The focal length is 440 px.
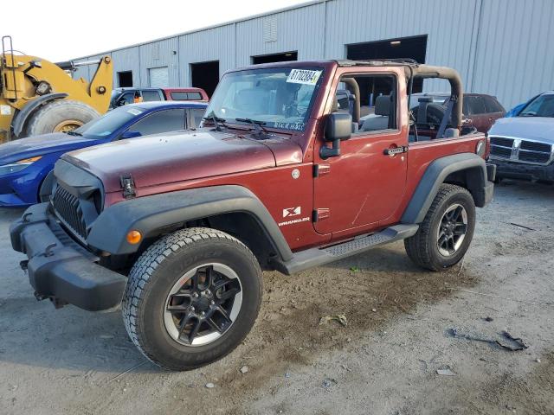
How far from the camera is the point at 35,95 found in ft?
29.5

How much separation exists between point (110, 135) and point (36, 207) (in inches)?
96.0

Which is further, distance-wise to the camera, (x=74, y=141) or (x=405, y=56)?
(x=405, y=56)

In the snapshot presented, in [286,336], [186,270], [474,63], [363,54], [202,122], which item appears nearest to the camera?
[186,270]

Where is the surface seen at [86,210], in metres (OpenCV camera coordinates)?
(-1.25, 0.02, 2.88)

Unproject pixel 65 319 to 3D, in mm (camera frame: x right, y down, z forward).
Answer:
(-1701, 901, 3539)

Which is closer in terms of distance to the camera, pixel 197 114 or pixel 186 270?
pixel 186 270

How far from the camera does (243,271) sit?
2.92 meters

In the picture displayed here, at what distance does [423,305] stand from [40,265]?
298 cm

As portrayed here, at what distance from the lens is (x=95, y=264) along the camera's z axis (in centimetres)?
265

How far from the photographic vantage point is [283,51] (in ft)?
66.4

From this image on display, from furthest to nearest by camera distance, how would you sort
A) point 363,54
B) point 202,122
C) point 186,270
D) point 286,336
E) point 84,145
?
point 363,54
point 84,145
point 202,122
point 286,336
point 186,270

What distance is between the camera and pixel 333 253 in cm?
345

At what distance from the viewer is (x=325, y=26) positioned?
18.1 meters

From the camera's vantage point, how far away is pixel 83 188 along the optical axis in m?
2.83

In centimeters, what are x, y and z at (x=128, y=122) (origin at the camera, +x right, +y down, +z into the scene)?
(-205, -118, 609)

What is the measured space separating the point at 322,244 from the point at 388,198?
78 centimetres

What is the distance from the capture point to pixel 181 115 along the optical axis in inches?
260

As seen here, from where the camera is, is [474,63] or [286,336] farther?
[474,63]

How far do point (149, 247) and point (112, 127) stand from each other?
3904 mm

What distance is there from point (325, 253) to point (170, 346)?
1337 millimetres

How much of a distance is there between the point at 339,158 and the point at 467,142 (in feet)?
5.92

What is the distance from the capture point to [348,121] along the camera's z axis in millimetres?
3193
